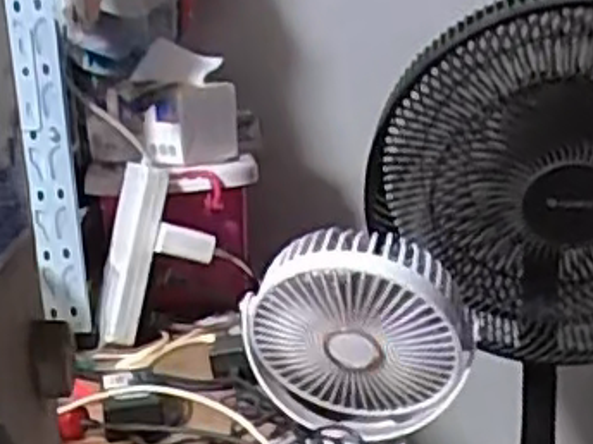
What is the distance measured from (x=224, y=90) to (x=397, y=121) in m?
0.223

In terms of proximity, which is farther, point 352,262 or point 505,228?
point 505,228

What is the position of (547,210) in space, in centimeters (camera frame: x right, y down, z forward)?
(24.7, -1.1, 98.8)

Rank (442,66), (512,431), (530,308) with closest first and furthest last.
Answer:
(442,66), (530,308), (512,431)

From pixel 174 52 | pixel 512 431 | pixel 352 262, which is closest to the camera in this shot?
pixel 352 262

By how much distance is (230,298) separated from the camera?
1088mm

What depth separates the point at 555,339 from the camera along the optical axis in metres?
1.099

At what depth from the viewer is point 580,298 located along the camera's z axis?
1079 millimetres

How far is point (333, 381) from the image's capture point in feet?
2.339

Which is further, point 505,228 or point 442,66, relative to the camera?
point 505,228

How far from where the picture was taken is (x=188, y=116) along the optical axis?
1120mm

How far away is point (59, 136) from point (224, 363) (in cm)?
29.3

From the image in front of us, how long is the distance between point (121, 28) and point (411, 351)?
27.78 inches

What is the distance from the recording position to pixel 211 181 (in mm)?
1086

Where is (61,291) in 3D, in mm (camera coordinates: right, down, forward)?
(-242, 72, 983)

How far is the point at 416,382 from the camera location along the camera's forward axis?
693 mm

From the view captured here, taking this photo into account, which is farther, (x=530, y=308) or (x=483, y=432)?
(x=483, y=432)

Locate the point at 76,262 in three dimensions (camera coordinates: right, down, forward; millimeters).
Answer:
(-225, 41, 981)

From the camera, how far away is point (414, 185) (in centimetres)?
115.2

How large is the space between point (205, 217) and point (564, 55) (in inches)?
16.16

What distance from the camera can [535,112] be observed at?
98.9 cm

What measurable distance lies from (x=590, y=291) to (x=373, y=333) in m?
0.491

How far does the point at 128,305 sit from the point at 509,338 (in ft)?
1.388
